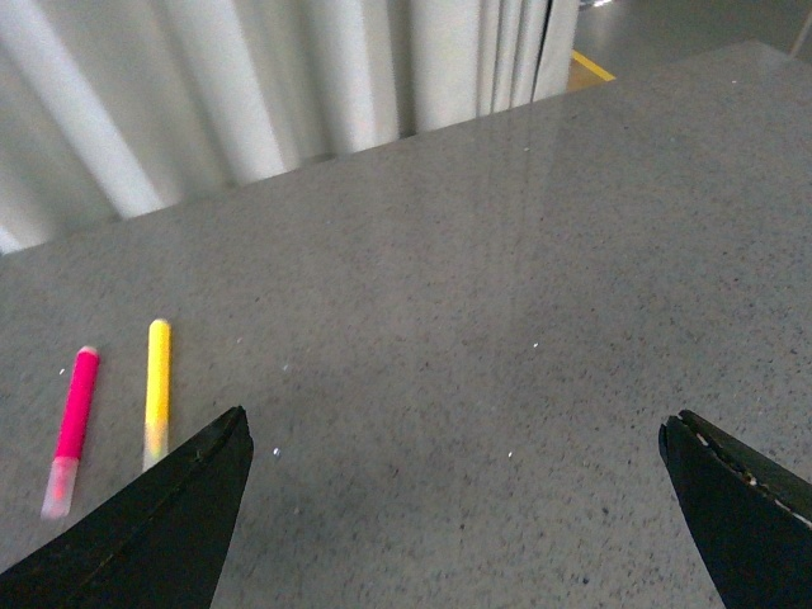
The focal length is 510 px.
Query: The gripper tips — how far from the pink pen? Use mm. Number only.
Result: 378
